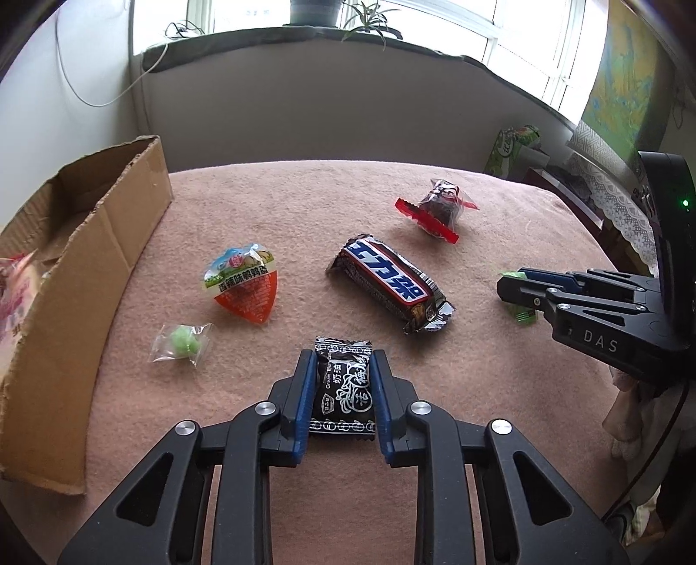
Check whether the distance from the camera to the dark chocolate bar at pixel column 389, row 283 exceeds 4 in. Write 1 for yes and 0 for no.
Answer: 1
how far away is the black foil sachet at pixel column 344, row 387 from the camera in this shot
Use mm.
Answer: 109 mm or so.
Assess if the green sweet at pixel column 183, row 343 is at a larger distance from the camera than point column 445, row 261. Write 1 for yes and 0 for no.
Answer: 0
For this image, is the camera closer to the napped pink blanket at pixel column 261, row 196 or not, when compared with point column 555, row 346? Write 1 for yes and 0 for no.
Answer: 0
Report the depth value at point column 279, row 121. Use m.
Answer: That's 0.567 m.
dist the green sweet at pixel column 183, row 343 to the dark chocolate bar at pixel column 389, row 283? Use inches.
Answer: About 4.5 in apart.
